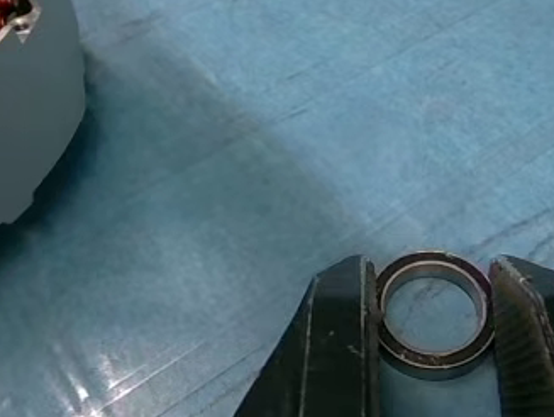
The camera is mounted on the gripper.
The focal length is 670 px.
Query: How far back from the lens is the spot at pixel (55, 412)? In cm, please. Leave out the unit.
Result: 10.0
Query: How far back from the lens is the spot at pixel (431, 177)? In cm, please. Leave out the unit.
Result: 12.0
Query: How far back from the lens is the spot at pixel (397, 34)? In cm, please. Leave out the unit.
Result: 14.5
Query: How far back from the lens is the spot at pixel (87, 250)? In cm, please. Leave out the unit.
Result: 11.7
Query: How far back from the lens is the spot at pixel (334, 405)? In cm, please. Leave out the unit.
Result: 6.5
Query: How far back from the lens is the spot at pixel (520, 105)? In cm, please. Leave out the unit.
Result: 12.9
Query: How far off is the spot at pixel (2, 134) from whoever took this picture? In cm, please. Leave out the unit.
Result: 10.3
